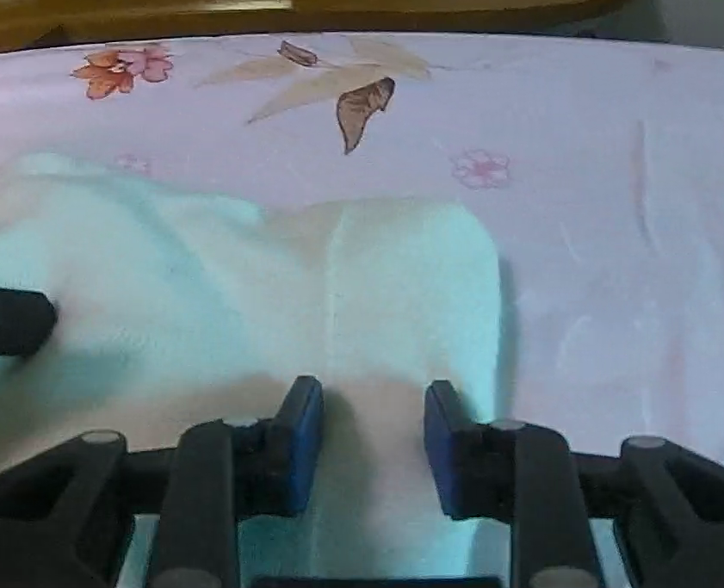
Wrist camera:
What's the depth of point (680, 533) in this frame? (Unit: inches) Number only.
2.5
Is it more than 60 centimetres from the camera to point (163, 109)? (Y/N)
N.
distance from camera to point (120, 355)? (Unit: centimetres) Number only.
15.9
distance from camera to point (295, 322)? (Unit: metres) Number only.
0.164
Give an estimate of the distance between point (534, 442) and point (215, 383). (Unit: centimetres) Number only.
8.6
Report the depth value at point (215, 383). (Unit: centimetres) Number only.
15.5
